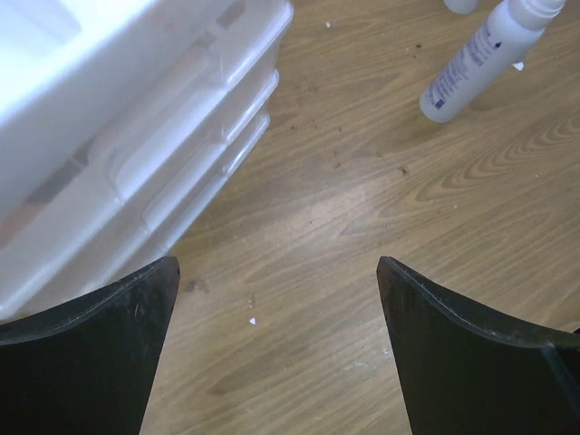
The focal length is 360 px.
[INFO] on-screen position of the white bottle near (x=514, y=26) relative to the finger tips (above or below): above
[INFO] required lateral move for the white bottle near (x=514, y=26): right
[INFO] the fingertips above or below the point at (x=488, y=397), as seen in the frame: above
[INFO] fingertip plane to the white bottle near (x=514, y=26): 207mm
